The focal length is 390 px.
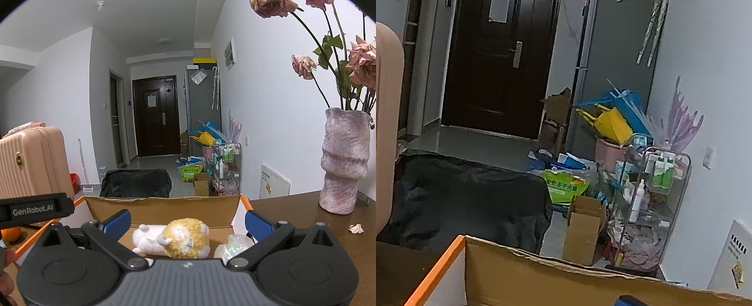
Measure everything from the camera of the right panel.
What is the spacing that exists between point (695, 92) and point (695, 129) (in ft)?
0.711

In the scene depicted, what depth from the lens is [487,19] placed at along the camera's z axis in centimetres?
430.6

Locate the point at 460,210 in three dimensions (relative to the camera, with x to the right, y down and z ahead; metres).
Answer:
(-0.292, 0.160, 1.069)

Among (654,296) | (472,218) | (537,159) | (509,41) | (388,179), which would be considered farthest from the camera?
(509,41)

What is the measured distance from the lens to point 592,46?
272.2cm

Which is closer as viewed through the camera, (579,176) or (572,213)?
(572,213)

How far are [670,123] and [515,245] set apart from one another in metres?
1.489

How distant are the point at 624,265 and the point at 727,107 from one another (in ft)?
3.068

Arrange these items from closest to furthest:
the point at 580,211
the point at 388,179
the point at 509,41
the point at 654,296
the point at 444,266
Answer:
the point at 444,266
the point at 654,296
the point at 388,179
the point at 580,211
the point at 509,41

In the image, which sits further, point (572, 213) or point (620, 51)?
point (620, 51)

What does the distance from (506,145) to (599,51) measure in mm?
1889

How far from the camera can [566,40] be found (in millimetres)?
4415

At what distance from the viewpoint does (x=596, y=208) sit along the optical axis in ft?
6.781

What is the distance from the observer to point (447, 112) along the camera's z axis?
14.892 feet

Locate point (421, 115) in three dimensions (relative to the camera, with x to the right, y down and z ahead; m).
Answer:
(-1.416, -0.395, 3.735)

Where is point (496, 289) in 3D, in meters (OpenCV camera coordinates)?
(-0.055, 0.114, 0.310)

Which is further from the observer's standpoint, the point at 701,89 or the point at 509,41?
the point at 509,41

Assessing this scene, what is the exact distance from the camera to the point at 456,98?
4.504 metres

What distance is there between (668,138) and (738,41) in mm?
829

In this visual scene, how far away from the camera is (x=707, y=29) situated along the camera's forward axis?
1.875 m

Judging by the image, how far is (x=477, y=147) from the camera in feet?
12.877

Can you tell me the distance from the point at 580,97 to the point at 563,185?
0.707 m

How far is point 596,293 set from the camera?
30.7 cm
